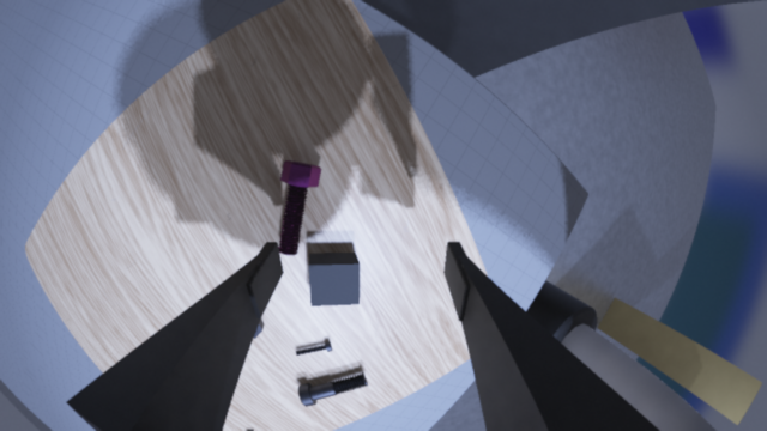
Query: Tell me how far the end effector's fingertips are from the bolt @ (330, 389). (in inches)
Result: 4.9 in.
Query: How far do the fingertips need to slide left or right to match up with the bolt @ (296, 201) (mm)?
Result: 37 mm left, approximately.
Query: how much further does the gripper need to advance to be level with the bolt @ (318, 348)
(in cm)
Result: Approx. 1.9 cm.
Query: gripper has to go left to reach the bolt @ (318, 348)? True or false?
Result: True
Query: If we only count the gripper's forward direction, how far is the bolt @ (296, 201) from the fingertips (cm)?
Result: Approximately 3.0 cm.
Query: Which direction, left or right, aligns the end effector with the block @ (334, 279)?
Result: Left.
